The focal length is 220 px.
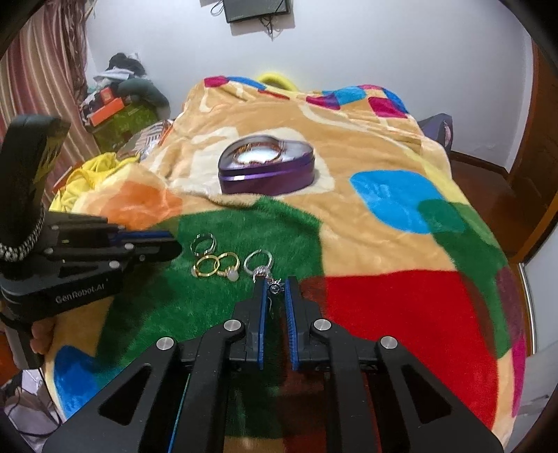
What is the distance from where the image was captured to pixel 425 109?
1.01 metres

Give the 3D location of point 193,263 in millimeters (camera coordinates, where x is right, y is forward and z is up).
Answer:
(-59, 154, -25)

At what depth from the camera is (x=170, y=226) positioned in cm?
18.7

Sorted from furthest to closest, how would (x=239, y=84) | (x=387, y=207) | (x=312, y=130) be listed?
1. (x=239, y=84)
2. (x=312, y=130)
3. (x=387, y=207)

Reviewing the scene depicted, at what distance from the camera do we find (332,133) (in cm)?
28.8

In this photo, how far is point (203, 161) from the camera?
0.28 m

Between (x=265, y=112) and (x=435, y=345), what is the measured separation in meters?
0.38

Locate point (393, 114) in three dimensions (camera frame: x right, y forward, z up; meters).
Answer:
(0.364, 0.498, 0.348)

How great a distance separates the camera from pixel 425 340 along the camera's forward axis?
0.289 ft

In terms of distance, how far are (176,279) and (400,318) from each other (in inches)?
5.96

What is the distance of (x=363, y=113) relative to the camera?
53.7 centimetres

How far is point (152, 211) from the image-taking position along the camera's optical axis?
0.20 m

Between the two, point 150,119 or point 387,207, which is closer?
point 387,207

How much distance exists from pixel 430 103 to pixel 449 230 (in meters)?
1.50

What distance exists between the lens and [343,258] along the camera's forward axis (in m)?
0.14

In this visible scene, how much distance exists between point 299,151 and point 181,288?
17.9 cm

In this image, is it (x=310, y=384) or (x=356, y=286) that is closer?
(x=310, y=384)
